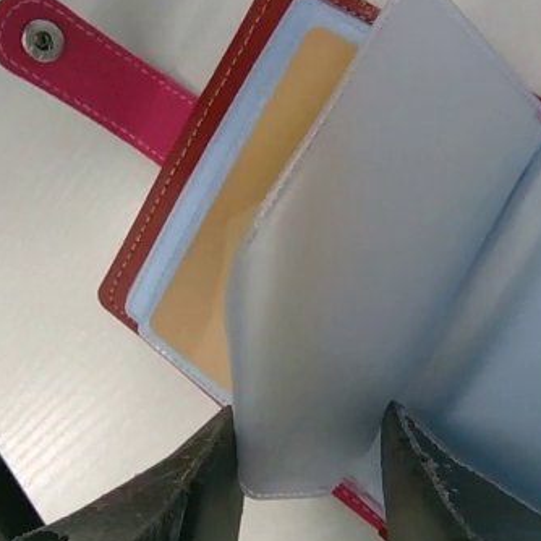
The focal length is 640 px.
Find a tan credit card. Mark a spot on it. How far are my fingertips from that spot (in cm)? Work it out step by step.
Where the fingertips would meet: pixel (314, 420), depth ~ 14.9 cm
Tan credit card: pixel (188, 321), depth ~ 16.2 cm
Ahead = object depth - fingertip depth = 16.2 - 14.9 = 1.3 cm
Right of the fingertips ~ -3.2 cm
Down from the fingertips ~ -2.3 cm
Total distance = sqrt(ahead**2 + right**2 + down**2) = sqrt(1.3**2 + (-3.2)**2 + (-2.3)**2) = 4.1 cm
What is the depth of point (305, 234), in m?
0.112
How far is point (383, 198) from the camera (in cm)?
11.7
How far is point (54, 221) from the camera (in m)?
0.191
